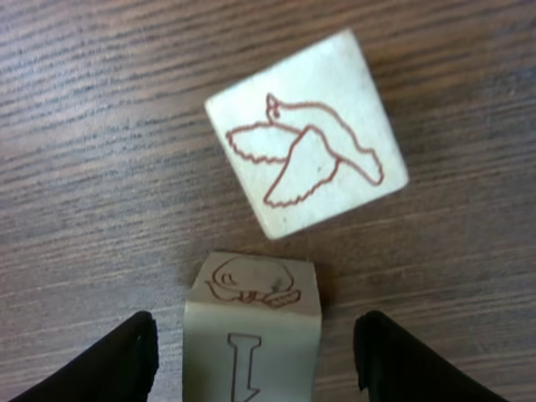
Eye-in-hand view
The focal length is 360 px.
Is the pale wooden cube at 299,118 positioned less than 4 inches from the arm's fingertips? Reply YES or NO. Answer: YES
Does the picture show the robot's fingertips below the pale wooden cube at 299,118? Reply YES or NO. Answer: YES
